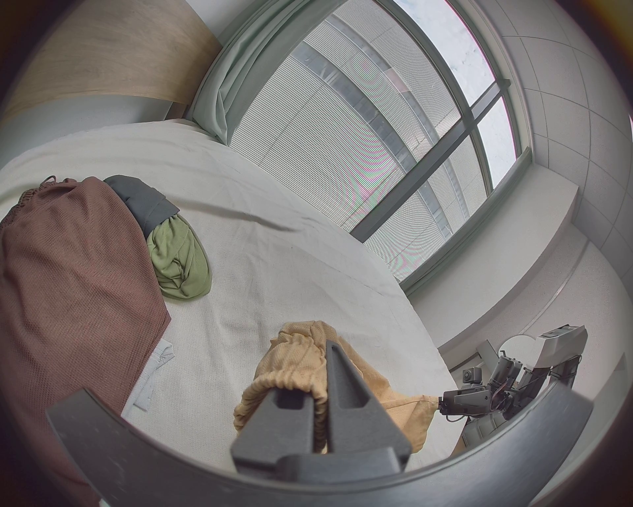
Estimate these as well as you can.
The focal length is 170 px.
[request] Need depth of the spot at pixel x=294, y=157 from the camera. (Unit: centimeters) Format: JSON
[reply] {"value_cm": 105.9}
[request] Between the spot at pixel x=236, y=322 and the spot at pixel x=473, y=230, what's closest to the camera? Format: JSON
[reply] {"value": "spot at pixel x=236, y=322"}
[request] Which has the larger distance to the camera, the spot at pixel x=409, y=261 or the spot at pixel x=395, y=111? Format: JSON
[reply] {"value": "spot at pixel x=409, y=261"}
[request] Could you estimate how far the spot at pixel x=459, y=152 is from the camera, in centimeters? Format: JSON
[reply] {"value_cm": 115.3}
